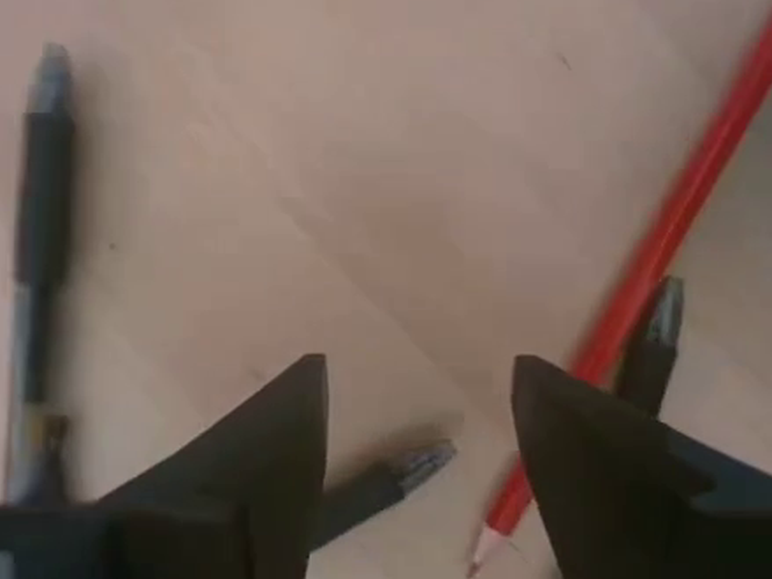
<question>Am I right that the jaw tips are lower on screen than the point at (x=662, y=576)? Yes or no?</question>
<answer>No.</answer>
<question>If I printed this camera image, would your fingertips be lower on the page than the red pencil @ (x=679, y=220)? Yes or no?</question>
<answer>Yes.</answer>
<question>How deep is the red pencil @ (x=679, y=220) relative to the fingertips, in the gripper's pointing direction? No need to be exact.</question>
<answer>Around 40 mm to go.</answer>
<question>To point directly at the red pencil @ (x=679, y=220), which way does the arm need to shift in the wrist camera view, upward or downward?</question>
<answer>Direction: up.</answer>
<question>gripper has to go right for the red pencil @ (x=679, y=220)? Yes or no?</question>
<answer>yes</answer>
